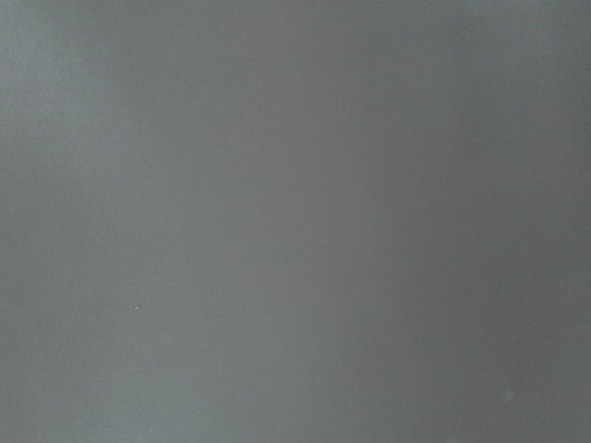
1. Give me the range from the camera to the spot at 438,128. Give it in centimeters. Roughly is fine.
I'd say 44 centimeters.
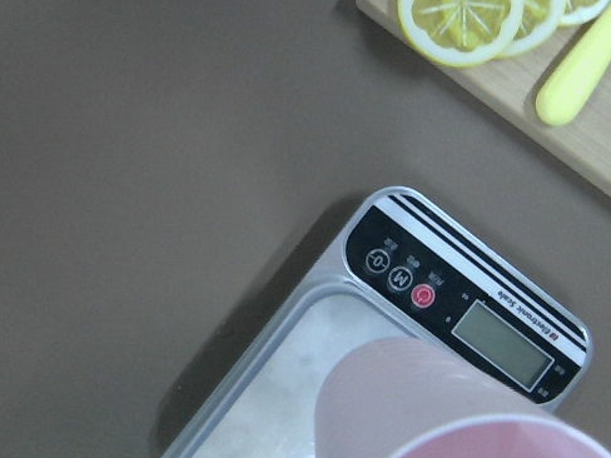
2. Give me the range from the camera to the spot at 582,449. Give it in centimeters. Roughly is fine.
I'd say 17 centimeters.
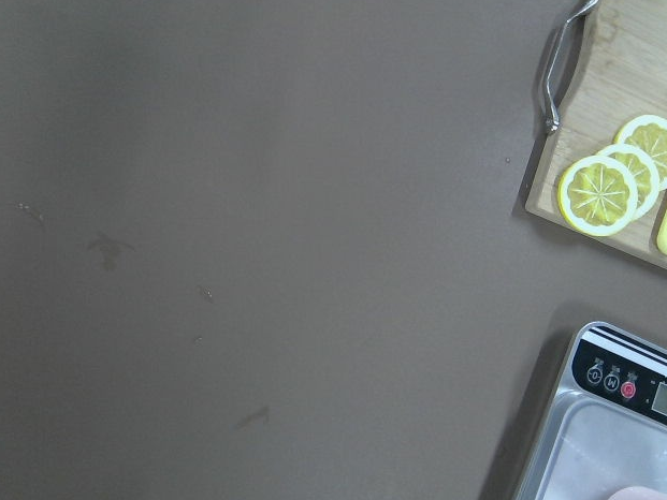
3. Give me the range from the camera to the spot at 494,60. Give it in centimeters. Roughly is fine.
I'd say 37 centimeters.
